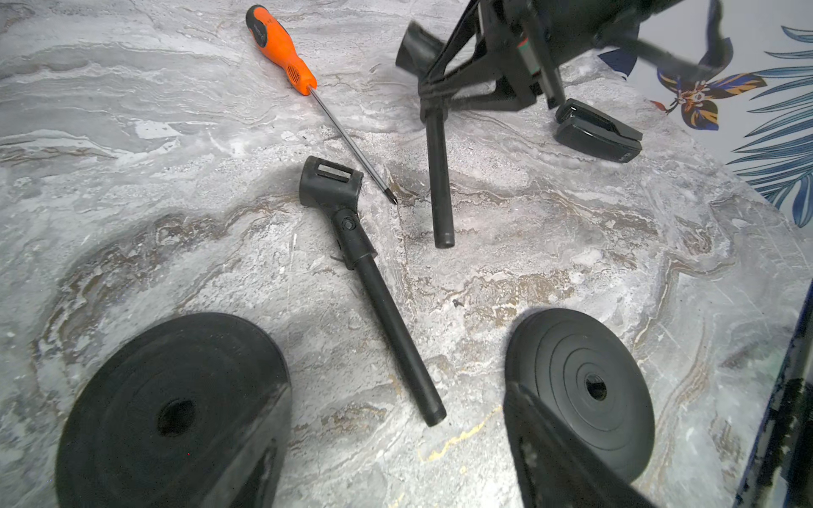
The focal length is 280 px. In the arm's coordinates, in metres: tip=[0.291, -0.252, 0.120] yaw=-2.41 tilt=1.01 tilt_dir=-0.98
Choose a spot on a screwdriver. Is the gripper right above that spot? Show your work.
Screwdriver: at (272, 37)
Where the gripper would land: (365, 409)
Error right in the picture ≈ -0.116 m
Error up in the picture ≈ 0.305 m
Picture right, in the arm's axes = (cos(yaw), sin(yaw)) = (cos(-2.41), sin(-2.41)) = (-0.744, -0.668)
Picture up, in the arm's axes = (-sin(yaw), cos(yaw)) = (0.668, -0.744)
Move = error right × picture right + error up × picture up = -0.116 × (-0.744, -0.668) + 0.305 × (0.668, -0.744) = (0.290, -0.149) m
Target = tip + move = (0.291, -0.252) + (0.290, -0.149) = (0.581, -0.401) m
Distance to move = √(0.290² + (-0.149)²) = 0.326 m
Lined up (within 0.02 m)? 0.326 ≥ 0.02, so no
